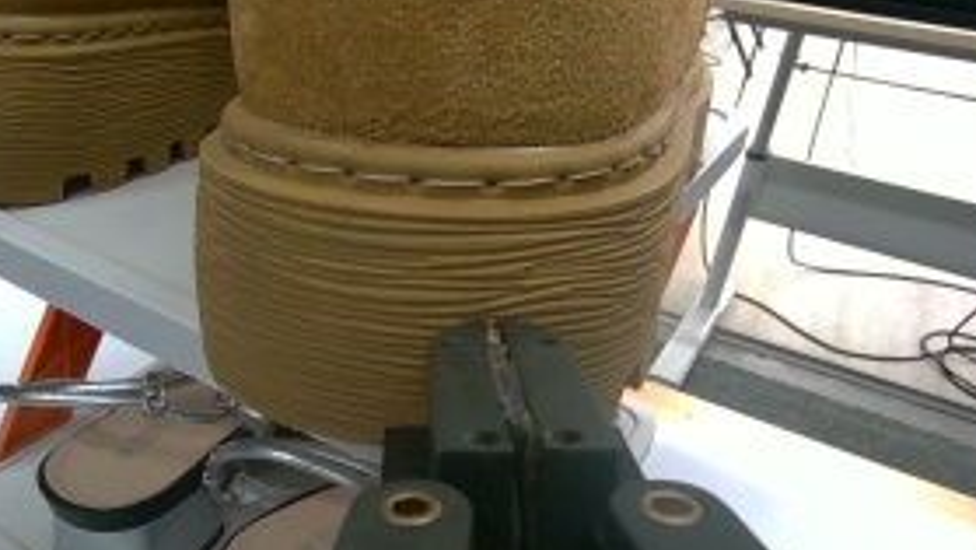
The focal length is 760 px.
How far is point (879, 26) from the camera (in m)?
0.830
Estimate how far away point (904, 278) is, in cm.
199.1
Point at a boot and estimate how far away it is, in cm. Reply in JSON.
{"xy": [22, 36], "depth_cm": 18.4}
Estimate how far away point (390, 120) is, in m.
0.120
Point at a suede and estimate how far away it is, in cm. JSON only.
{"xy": [435, 33], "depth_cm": 11.6}
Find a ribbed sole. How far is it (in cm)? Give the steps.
Pixel: (12, 110)
Edge pixels: (17, 200), (28, 18)
Size in pixels = √((28 − 17)² + (200 − 18)²) = 182 px
Physical size ≈ 4.5 cm
Depth = focal length × physical size ÷ size in pixels = 760 × 4.5 ÷ 182 = 18.8 cm
